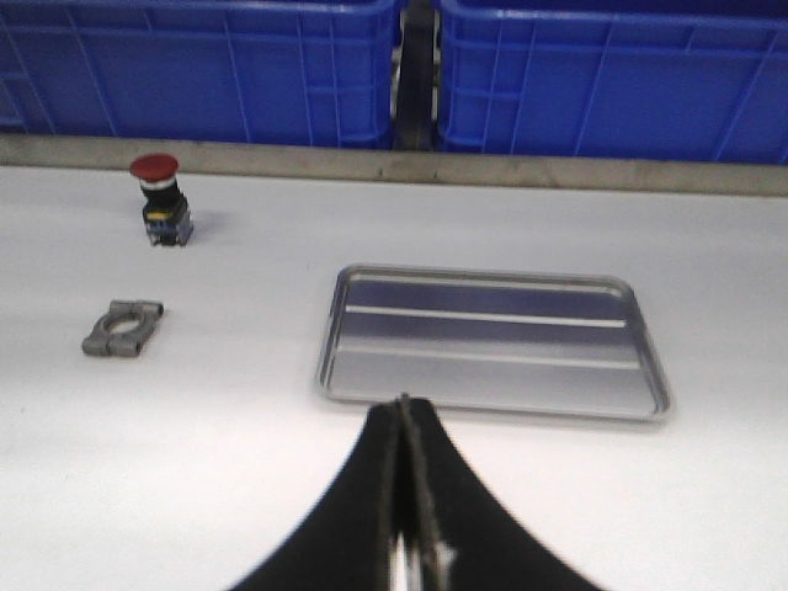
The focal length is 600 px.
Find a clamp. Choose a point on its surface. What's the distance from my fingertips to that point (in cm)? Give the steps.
Where the fingertips would meet: at (402, 446), depth ~ 11.7 cm
Clamp: at (102, 344), depth ~ 41.6 cm
Forward = object depth - fingertip depth = 41.6 - 11.7 = 29.9 cm
Right of the fingertips ~ -20.4 cm
Down from the fingertips ~ 1.0 cm
Total distance = sqrt(forward**2 + right**2 + down**2) = sqrt(29.9**2 + (-20.4)**2 + 1.0**2) = 36.2 cm
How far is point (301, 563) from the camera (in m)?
0.067
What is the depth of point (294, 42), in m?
0.511
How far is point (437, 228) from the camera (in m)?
0.546
